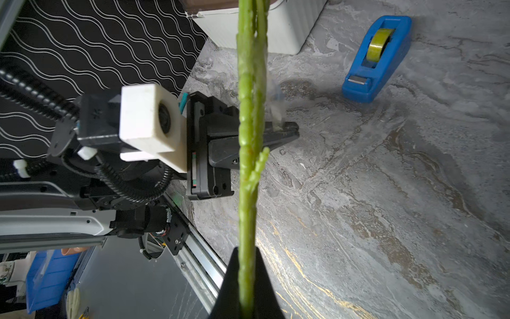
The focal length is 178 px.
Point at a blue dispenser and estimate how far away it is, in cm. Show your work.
Location: (375, 54)
Edge pixels: (359, 48), (396, 67)
Size in the image = √((396 - 359)² + (67 - 48)²) = 42 px
Real size ≈ 6.5 cm
Distance = focal length × real size / size in the image = 178 × 6.5 / 42 = 27.5 cm
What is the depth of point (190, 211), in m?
0.470
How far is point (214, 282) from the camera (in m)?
0.380
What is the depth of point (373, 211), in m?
0.265
